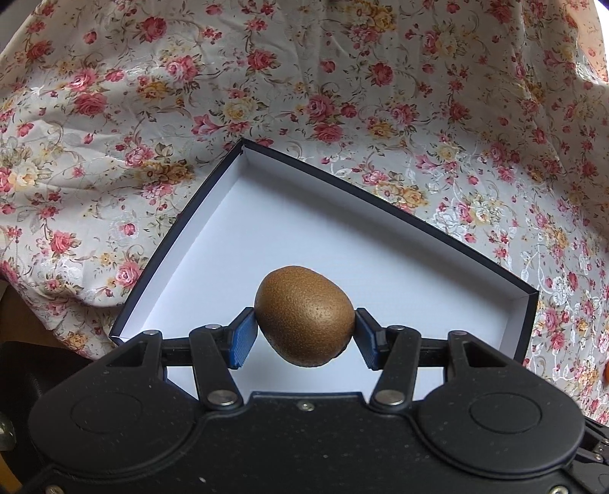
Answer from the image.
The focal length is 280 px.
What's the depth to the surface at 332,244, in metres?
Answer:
0.259 metres.
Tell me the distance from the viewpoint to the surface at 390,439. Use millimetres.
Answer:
That's 47 millimetres.
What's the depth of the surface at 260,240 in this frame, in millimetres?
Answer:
259 millimetres from the camera.
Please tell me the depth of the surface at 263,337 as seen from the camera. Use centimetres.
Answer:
Somewhere near 23.0 centimetres.
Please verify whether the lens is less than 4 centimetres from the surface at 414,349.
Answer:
nope
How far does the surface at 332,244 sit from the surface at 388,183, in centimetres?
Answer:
Around 9.7 centimetres, point to point.
